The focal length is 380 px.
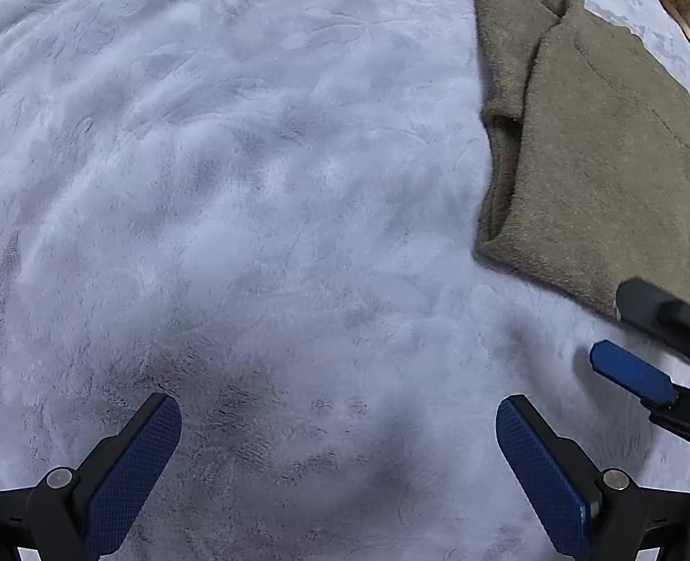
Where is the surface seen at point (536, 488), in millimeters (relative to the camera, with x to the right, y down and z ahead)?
(51, 54, 81)

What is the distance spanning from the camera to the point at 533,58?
0.673 ft

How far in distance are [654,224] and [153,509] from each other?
0.35m

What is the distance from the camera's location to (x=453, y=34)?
19.7 centimetres

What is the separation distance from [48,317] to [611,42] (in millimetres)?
449

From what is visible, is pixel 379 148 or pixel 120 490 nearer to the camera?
pixel 120 490

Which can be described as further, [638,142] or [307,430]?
[638,142]

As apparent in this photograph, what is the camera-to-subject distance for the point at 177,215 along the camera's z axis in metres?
0.15

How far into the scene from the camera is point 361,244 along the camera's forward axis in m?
0.17

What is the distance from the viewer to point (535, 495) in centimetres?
8.1

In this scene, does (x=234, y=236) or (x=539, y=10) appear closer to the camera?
(x=234, y=236)

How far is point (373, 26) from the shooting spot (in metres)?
0.18

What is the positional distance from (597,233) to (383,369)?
0.520ft

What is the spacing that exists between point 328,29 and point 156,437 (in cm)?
20.2

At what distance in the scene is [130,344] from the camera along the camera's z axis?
139 millimetres

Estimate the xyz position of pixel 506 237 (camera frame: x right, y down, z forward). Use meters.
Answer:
(0.080, -0.021, 0.178)

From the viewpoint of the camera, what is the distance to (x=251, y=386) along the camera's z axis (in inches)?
5.88

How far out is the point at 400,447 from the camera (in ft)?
0.53

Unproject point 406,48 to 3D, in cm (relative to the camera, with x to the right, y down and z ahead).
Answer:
(3.5, -13.0, 18.6)

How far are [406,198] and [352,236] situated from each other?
0.03 metres

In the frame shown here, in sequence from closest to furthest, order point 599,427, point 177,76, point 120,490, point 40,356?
point 120,490
point 40,356
point 177,76
point 599,427

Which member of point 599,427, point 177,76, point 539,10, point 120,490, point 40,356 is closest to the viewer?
point 120,490

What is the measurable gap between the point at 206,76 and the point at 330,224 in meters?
0.10
